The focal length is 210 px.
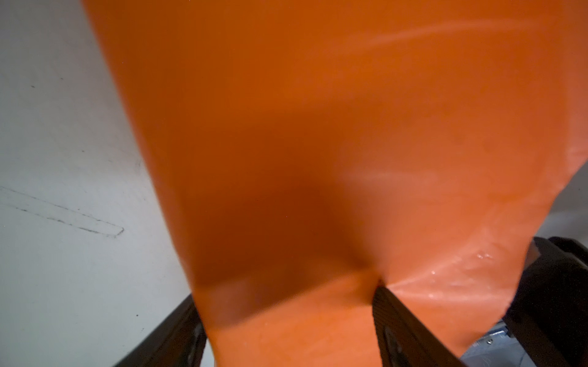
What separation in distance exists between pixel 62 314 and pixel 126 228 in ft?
0.353

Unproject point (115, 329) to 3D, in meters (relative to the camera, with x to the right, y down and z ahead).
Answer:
(-0.163, 0.126, 0.187)

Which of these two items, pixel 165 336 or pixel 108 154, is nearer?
pixel 165 336

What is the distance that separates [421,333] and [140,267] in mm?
186

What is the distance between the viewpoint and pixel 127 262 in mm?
156

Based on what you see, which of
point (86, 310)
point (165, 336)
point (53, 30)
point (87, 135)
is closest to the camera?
point (165, 336)

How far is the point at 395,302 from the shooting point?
0.081m

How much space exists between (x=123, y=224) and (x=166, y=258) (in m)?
0.038

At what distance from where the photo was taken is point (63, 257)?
5.69 inches

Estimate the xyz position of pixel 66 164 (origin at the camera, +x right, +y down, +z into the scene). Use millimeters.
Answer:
(-131, -10, 118)

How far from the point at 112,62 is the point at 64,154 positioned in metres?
0.060

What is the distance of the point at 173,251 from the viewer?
6.22 inches

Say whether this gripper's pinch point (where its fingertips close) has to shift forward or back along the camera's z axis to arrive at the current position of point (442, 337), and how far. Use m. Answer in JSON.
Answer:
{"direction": "forward", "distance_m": 0.028}

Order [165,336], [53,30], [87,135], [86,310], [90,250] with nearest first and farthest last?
[165,336] → [53,30] → [87,135] → [90,250] → [86,310]

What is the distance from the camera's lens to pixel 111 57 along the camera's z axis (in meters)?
0.098

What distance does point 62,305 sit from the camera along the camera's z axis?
0.164 meters

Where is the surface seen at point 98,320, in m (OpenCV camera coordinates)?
(-0.171, 0.113, 0.178)

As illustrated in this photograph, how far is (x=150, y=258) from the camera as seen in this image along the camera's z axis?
0.157 meters

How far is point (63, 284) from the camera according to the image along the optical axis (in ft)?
0.509

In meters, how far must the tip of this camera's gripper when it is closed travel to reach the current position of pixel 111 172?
0.127

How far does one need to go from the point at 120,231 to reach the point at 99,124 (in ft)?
0.233

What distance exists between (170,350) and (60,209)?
0.129 m

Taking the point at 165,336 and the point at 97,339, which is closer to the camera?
the point at 165,336

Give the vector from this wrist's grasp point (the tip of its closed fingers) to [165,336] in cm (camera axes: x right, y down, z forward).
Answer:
(-4.0, -0.5, -2.9)

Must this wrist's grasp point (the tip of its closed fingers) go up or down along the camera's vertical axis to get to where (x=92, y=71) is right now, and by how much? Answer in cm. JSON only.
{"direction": "up", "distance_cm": 10.2}

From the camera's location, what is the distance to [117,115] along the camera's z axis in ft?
0.363
